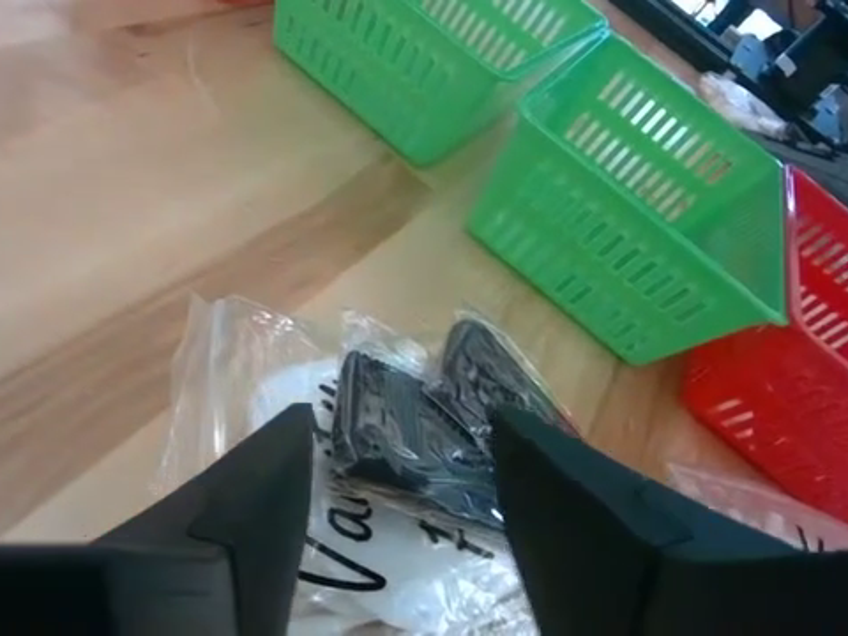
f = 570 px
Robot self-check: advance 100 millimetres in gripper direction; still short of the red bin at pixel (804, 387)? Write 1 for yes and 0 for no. 0
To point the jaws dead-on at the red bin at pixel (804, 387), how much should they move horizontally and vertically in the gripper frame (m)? To line the gripper up with the red bin at pixel (804, 387) in its own frame, it should move 0.138 metres right and 0.029 metres down.
